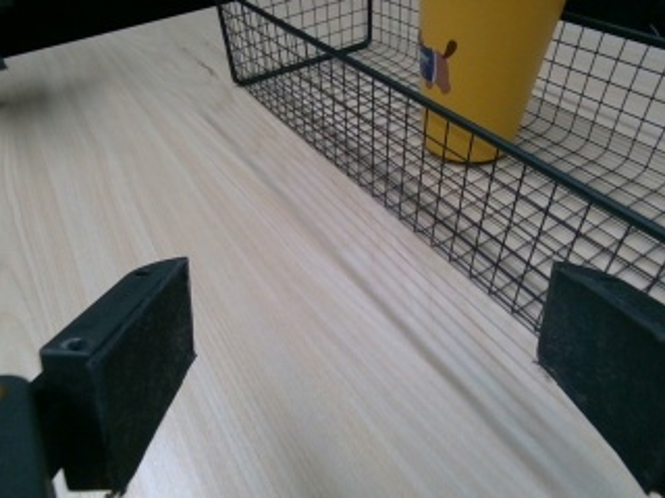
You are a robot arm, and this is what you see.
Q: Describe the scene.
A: A dark wire mesh basket sits on a light wood-grain surface, with a yellow cup inside it. Two dark gripper fingers reach in from the left and right sides of the view.
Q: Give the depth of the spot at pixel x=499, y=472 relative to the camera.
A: By my estimate, the spot at pixel x=499, y=472 is 16.2 centimeters from the camera.
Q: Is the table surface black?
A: No, the surface is a light wood colour.
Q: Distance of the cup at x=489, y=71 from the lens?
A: From the viewpoint of this photo, the cup at x=489, y=71 is 24.3 centimeters away.
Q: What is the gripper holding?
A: The gripper isn't holding anything; its fingers are open with nothing between them but the view of the surface.
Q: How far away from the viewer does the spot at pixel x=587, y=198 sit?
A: By my estimate, the spot at pixel x=587, y=198 is 14.5 centimeters from the camera.
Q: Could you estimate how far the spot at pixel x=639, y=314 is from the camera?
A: The camera is separated from the spot at pixel x=639, y=314 by 7.1 centimeters.
